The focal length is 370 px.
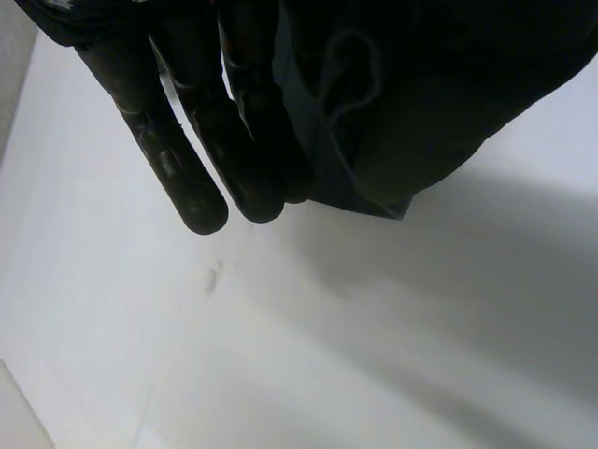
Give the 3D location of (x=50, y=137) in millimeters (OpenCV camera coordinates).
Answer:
(-348, -125, 508)

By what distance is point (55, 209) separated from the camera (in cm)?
46.1

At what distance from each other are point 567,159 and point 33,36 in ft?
2.54

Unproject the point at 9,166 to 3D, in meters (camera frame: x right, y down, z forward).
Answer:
(-0.466, -0.098, 0.584)

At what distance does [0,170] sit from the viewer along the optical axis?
0.60 m

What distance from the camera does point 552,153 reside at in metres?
0.17

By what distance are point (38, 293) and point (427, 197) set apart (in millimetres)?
483

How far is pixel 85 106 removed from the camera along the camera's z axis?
0.46 meters

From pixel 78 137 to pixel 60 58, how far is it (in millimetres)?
179

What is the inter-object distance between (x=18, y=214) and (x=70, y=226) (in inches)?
7.03

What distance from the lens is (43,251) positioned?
463 millimetres

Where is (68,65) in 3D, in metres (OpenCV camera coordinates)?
(-0.329, -0.230, 0.517)

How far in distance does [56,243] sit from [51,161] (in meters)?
0.12

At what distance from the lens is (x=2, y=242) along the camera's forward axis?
553 mm

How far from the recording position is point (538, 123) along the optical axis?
0.17 meters

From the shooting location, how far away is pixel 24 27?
599 millimetres

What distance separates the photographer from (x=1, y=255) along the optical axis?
0.55m
